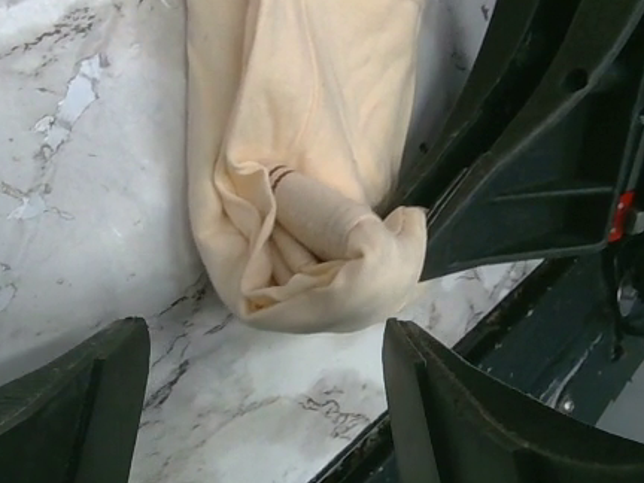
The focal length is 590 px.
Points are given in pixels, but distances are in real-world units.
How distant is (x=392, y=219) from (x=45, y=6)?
0.114 metres

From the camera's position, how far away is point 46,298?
0.476 feet

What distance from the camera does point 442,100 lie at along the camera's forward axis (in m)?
0.259

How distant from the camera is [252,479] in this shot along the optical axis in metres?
0.197

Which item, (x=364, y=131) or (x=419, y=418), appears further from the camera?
(x=364, y=131)

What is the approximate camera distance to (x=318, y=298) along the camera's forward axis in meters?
0.167

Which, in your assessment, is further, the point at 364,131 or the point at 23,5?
the point at 364,131

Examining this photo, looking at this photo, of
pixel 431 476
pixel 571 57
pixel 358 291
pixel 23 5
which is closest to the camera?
pixel 431 476

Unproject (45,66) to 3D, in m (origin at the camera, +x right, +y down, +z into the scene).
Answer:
(-0.068, -0.043, 0.142)

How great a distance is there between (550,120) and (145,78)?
128mm

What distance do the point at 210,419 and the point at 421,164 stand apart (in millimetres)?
116

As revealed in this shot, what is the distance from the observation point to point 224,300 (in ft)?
0.559

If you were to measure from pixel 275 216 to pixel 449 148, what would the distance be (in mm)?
76

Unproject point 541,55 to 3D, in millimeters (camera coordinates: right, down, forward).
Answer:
(80, -67, 219)

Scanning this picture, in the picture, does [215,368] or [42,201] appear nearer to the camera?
[42,201]

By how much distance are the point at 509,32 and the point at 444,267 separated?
89mm

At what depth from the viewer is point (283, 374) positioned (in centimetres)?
20.4

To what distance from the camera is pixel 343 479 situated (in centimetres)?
23.6

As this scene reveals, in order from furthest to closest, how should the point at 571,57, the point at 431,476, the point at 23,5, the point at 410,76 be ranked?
the point at 410,76, the point at 571,57, the point at 23,5, the point at 431,476

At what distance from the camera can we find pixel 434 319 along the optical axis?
267 mm

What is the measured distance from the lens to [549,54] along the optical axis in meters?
0.220

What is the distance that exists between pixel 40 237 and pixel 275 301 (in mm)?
66

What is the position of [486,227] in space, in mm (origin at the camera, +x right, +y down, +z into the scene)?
(57, -5, 207)
